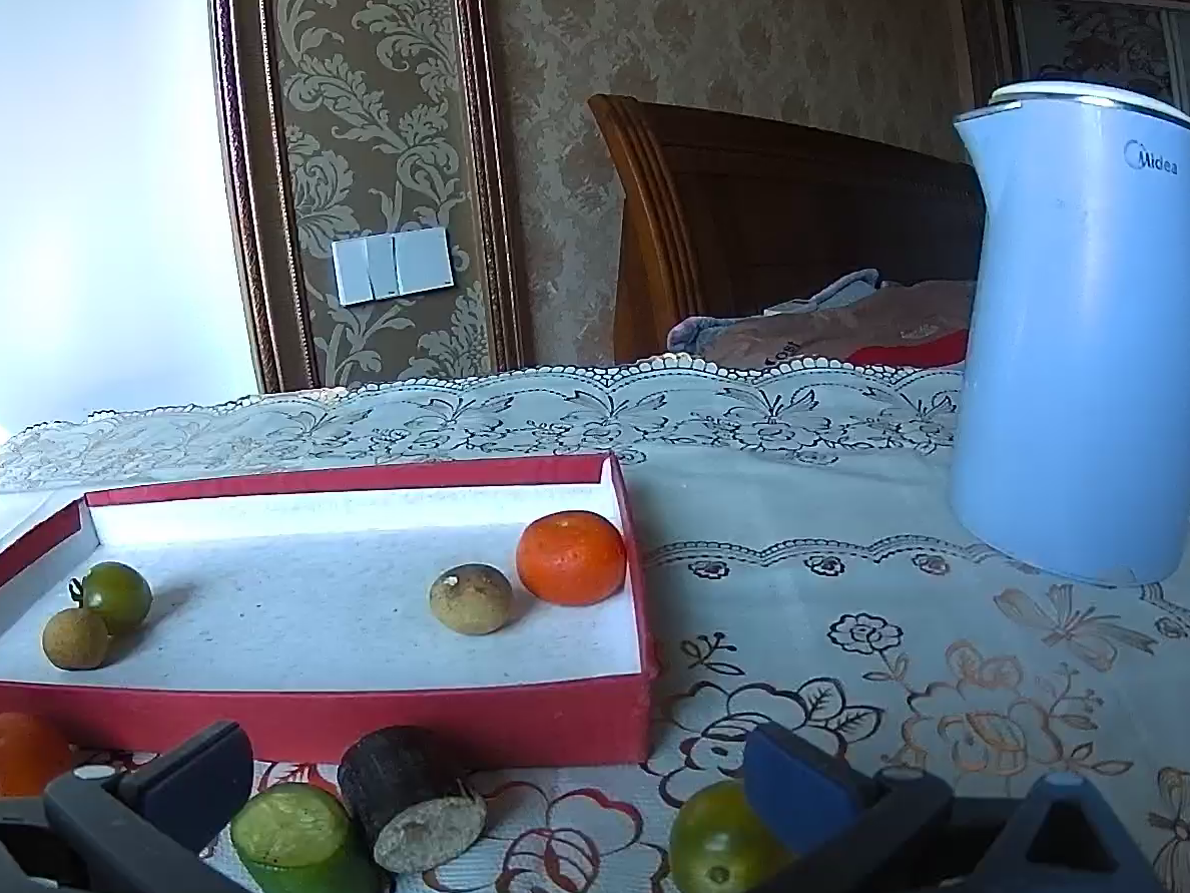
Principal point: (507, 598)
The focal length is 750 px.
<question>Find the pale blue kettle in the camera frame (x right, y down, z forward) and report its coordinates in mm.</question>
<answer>(267, -65, 252)</answer>
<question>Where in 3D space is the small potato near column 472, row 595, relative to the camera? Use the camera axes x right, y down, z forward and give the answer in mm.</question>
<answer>(-8, 19, 277)</answer>
